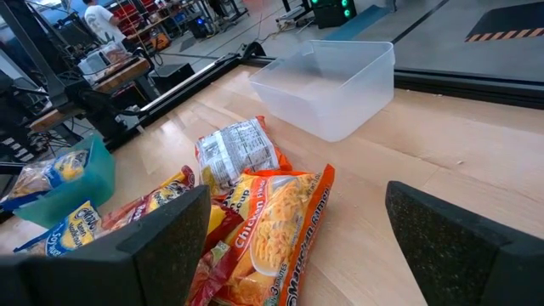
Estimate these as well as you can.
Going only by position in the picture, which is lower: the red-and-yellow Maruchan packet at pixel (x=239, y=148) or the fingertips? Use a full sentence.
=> In the picture, the fingertips appear lower than the red-and-yellow Maruchan packet at pixel (x=239, y=148).
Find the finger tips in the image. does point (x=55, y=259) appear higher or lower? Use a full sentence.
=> In the image, point (x=55, y=259) appears lower than the finger tips.
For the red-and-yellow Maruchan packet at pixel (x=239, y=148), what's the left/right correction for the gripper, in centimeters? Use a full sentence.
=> To line the gripper up with the red-and-yellow Maruchan packet at pixel (x=239, y=148), it needs to move 4.9 centimeters to the left.
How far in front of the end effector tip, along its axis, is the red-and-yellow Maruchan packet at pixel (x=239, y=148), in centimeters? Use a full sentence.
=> The gripper's remaining advance to be level with the red-and-yellow Maruchan packet at pixel (x=239, y=148) is 22.3 centimeters.
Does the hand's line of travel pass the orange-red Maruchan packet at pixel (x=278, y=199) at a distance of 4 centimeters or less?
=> no
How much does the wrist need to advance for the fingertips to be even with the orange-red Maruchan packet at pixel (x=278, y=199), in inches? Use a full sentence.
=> The forward offset of the orange-red Maruchan packet at pixel (x=278, y=199) from the gripper's fingertips along the approach axis is 4.3 inches.
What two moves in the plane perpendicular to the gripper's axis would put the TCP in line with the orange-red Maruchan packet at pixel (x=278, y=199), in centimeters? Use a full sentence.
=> To center the orange-red Maruchan packet at pixel (x=278, y=199) on the tool axis, the gripper moves 0.4 centimeters to the left and 6.5 centimeters down.
